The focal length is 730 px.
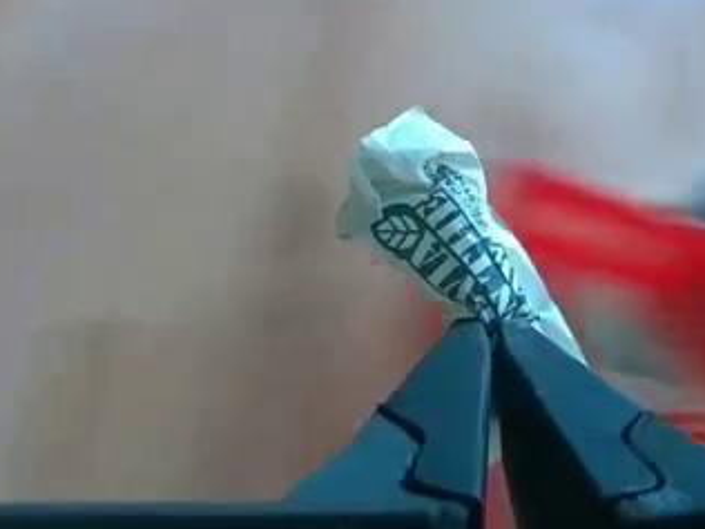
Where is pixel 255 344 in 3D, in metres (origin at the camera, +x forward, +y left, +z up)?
(0.224, 0.028, -0.024)

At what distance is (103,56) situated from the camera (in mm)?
235

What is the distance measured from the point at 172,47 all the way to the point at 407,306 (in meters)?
0.117

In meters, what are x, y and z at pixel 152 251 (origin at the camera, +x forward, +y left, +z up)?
(0.220, 0.057, 0.004)

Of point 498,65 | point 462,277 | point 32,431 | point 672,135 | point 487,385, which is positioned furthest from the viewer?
point 672,135

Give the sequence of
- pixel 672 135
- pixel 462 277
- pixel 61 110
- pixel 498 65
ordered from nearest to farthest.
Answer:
pixel 462 277
pixel 61 110
pixel 498 65
pixel 672 135

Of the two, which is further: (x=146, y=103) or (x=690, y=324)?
(x=690, y=324)

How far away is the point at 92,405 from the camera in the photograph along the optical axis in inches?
7.85

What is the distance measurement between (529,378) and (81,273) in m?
0.156

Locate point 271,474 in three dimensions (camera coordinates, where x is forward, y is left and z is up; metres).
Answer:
(0.213, 0.022, -0.059)

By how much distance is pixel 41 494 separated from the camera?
0.188 metres

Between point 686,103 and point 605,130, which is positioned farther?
point 686,103

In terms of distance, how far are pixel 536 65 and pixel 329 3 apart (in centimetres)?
10.4

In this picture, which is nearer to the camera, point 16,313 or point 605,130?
point 16,313

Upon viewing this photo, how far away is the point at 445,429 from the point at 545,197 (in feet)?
0.560

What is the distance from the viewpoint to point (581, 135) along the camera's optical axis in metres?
0.322

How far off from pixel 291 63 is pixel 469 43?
0.293 ft

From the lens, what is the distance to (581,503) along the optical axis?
0.226ft

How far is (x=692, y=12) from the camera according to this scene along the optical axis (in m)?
0.406

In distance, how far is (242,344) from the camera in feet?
0.728

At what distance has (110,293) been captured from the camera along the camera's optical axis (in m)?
0.211

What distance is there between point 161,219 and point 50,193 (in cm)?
3.1

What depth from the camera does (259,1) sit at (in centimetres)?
26.9
